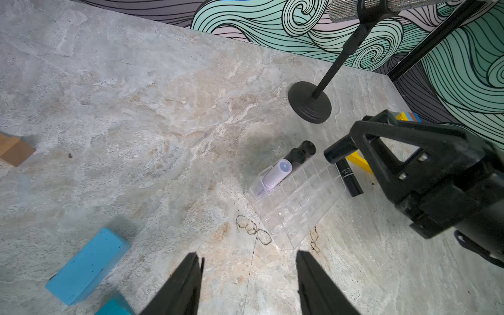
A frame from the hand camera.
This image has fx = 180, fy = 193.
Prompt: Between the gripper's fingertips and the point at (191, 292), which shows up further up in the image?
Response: The gripper's fingertips.

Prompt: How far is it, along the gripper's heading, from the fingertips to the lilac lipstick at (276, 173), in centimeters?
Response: 10.6 cm.

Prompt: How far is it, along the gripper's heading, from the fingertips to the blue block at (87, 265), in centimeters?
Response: 4.5 cm.

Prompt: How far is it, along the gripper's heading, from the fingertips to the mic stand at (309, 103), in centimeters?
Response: 34.8 cm.

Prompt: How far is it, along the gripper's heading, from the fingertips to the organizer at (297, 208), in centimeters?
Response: 16.8 cm.

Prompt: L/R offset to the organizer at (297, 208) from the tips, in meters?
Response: Right: 0.081 m.

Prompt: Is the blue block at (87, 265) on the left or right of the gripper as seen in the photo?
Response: Left.

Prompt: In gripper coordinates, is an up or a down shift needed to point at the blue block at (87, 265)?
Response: Down.

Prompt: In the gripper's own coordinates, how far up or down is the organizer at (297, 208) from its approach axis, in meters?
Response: Down: 0.112 m.

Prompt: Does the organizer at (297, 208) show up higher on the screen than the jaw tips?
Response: Yes.

